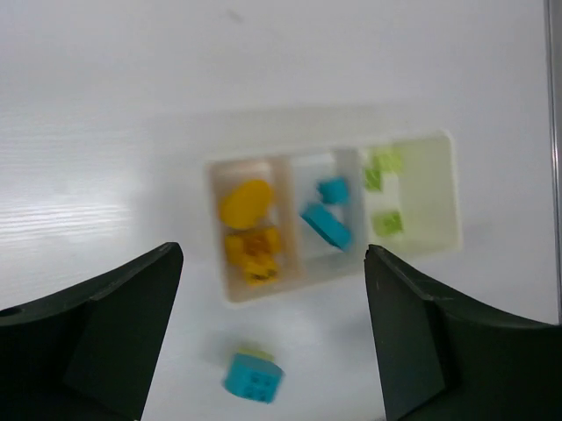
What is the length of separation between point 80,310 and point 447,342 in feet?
0.266

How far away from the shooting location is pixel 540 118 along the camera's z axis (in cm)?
56.5

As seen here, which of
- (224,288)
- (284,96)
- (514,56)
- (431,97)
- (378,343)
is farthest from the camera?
(514,56)

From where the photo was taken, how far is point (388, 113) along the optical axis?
466 millimetres

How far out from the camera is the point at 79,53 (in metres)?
0.343

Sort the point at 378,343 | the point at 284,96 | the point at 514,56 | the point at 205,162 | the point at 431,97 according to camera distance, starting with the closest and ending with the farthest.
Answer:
the point at 378,343 < the point at 205,162 < the point at 284,96 < the point at 431,97 < the point at 514,56

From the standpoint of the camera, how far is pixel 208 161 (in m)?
0.390

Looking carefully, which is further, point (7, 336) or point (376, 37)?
point (376, 37)

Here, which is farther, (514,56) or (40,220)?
(514,56)

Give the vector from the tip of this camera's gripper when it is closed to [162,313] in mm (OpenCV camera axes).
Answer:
(-37, 20, -24)

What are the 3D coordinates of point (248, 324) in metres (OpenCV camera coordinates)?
(-0.039, 0.133, 0.416)

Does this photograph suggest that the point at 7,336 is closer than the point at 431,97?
Yes

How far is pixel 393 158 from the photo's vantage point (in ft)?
1.482

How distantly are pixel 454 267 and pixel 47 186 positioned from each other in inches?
21.14

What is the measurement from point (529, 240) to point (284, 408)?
0.479 metres

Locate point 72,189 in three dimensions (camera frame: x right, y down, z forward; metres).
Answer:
(-0.212, -0.024, 0.347)

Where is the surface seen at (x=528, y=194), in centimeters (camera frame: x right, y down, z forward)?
(40.9, -3.2, 56.4)

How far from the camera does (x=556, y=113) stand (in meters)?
0.580

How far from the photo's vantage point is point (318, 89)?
16.96 inches

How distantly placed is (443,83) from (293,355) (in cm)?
43.3

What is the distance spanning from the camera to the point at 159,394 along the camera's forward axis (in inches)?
15.15

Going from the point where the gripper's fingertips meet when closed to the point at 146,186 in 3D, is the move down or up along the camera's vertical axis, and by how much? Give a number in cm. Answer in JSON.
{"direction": "up", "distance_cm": 4.6}

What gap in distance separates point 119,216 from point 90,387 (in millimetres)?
313

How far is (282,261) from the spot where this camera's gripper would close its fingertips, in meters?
0.236

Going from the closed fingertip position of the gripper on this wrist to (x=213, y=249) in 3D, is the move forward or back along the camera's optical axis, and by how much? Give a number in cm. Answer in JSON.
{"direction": "forward", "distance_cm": 24.7}

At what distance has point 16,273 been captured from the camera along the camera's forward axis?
1.097 ft

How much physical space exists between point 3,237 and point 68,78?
0.168 meters
